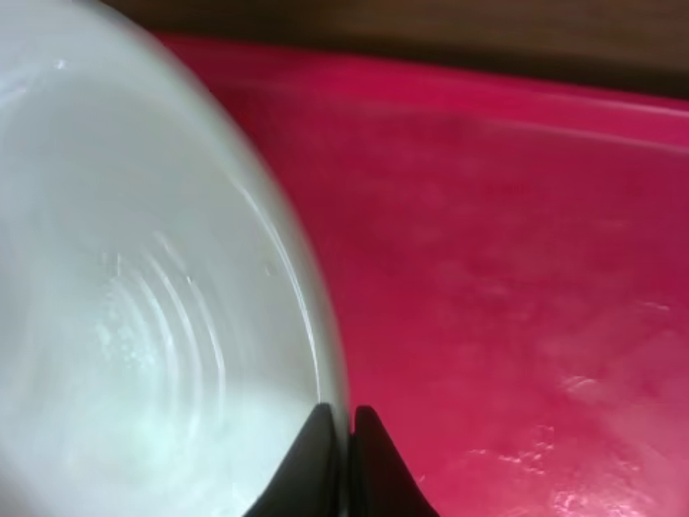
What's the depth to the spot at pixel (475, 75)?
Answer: around 20.7cm
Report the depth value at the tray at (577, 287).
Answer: around 21.2cm
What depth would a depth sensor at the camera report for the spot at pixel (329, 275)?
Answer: around 24.3cm
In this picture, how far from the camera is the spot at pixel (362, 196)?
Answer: around 23.2cm
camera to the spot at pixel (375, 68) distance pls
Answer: around 21.8cm
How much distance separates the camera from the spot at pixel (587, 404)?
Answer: around 21.9cm
